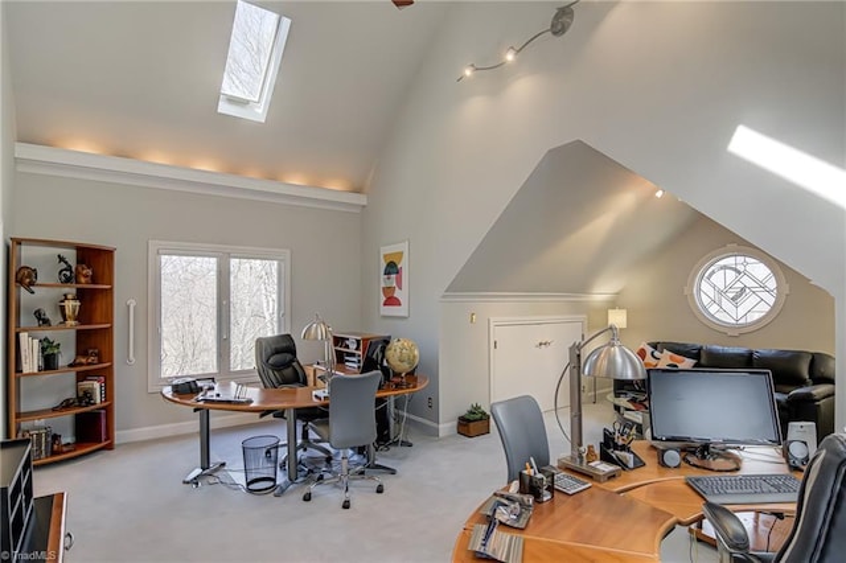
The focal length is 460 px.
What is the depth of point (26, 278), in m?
3.94
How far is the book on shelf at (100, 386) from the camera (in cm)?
454.7
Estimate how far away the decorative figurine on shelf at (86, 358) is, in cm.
450.4
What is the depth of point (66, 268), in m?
4.42
